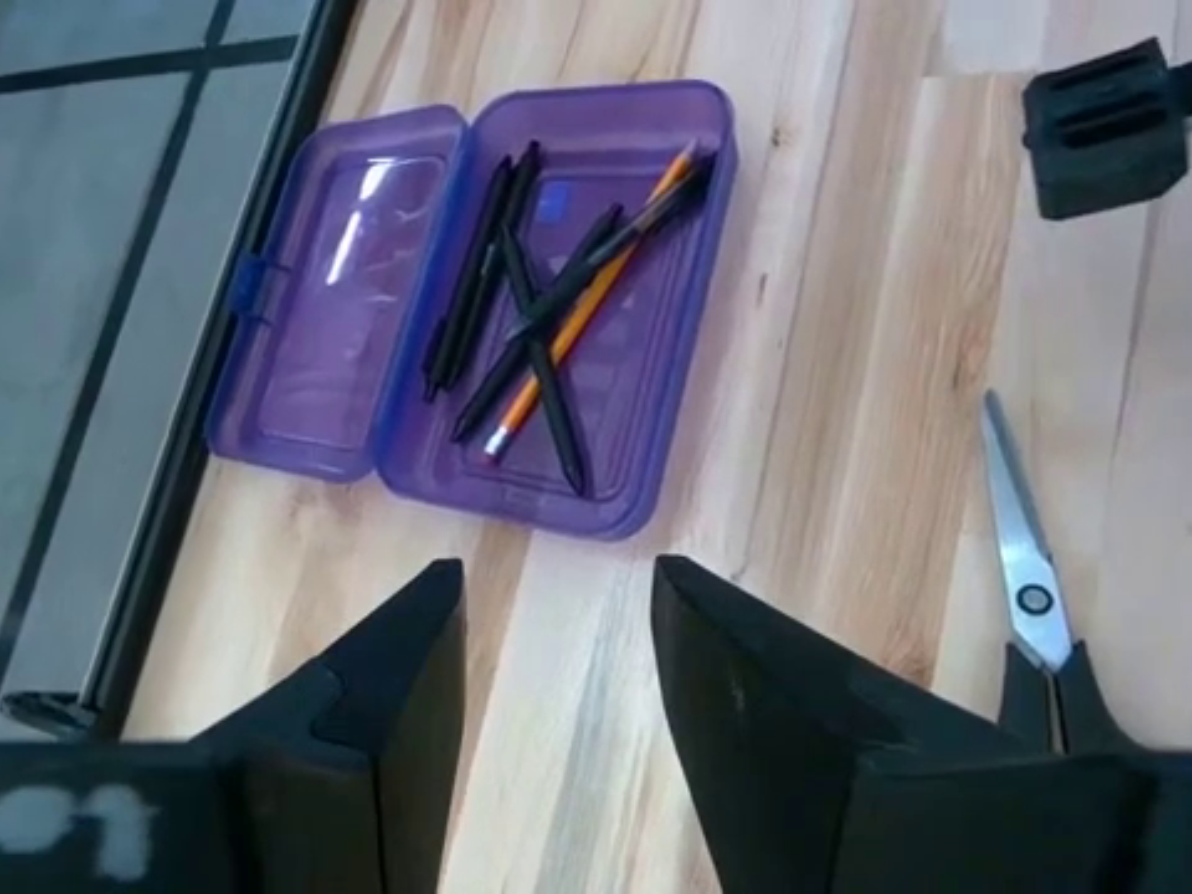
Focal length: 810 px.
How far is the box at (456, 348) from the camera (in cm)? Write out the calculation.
Physical size ~ 21.4 cm
Opposite edges: (423, 499), (513, 94)
Size in pixels = sqrt((513 - 423)**2 + (499 - 94)**2) = 415 px
Distance = focal length * physical size / size in pixels = 810 * 21.4 / 415 = 41.8 cm
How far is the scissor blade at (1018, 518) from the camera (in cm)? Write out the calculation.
Physical size ~ 10.3 cm
Opposite edges: (994, 394), (1049, 669)
Size in pixels = sqrt((1049 - 994)**2 + (669 - 394)**2) = 280 px
Distance = focal length * physical size / size in pixels = 810 * 10.3 / 280 = 29.8 cm
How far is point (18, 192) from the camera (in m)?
2.31
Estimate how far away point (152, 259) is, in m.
1.95
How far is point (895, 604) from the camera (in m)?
0.31
